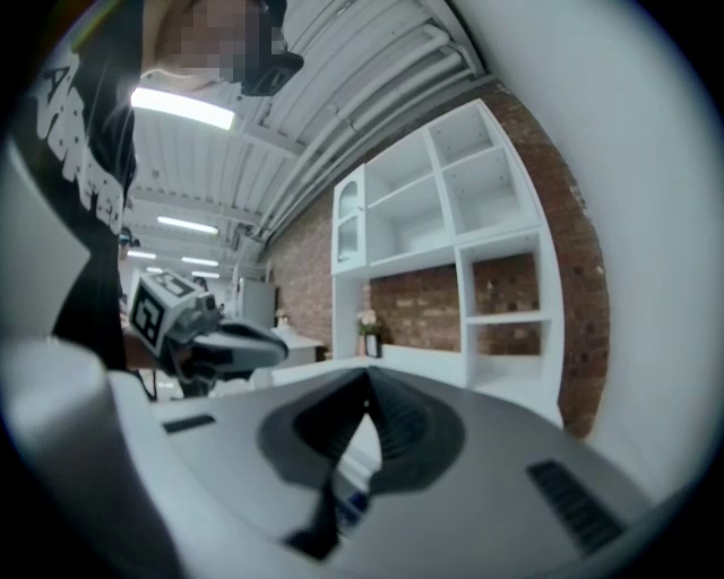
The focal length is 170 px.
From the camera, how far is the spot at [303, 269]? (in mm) 2045
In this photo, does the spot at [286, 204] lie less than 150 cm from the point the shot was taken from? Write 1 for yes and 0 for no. 0
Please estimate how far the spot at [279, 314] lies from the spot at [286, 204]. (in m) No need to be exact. 1.56
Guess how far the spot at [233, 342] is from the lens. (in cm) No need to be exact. 14
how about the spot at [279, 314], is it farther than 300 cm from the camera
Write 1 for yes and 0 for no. 0
